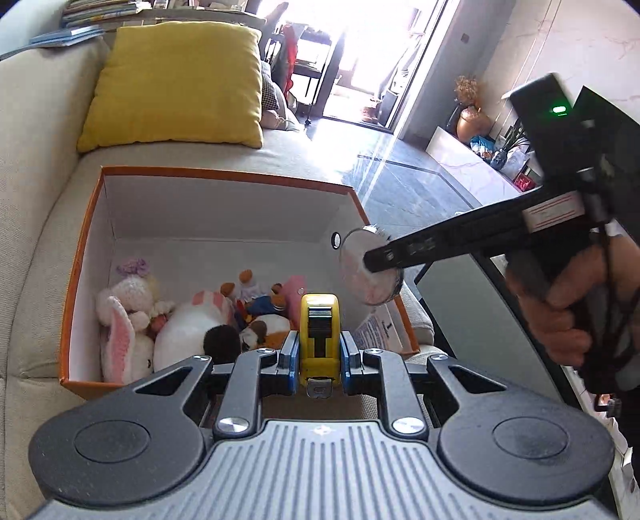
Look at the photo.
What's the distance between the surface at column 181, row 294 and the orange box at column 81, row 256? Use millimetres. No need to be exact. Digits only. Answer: 132
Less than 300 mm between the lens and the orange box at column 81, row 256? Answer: yep
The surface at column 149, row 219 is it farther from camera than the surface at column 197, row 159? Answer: nope
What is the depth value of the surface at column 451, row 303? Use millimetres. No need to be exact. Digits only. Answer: 840
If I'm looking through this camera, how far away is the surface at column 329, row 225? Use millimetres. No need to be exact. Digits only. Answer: 399
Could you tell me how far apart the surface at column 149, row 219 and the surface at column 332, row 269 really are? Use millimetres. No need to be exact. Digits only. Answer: 242
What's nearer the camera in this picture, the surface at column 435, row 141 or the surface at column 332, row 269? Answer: surface at column 332, row 269
